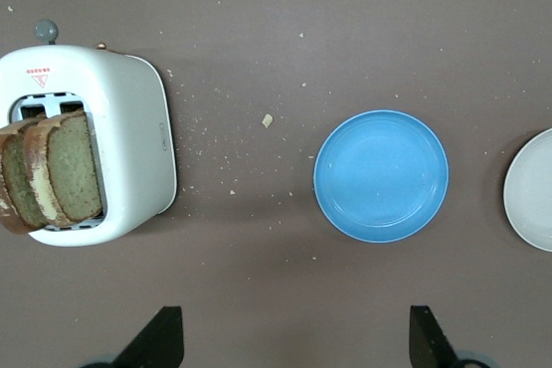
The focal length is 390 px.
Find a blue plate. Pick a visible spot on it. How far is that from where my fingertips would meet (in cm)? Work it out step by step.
Where the fingertips would meet: at (297, 314), depth ≈ 16.4 cm
Blue plate: at (381, 171), depth ≈ 58.1 cm
Ahead = object depth - fingertip depth = 58.1 - 16.4 = 41.7 cm
Right of the fingertips ≈ 10.0 cm
Down from the fingertips ≈ -5.7 cm
Total distance = sqrt(ahead^2 + right^2 + down^2) = sqrt(41.7^2 + 10.0^2 + (-5.7)^2) = 43.3 cm
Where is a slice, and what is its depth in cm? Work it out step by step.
Location: (58, 153)
Opposite edges: (51, 118), (71, 225)
Apparent size = sqrt((71 - 51)^2 + (225 - 118)^2) = 109 px
Physical size ≈ 10.4 cm
Depth = focal length * physical size / apparent size = 390 * 10.4 / 109 = 37.2 cm
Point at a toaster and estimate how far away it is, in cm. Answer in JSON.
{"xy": [52, 80], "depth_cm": 39.9}
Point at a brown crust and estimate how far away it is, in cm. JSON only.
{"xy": [12, 219], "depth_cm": 35.4}
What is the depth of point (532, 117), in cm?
57.8
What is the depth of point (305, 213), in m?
0.595
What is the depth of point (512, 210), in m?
0.585
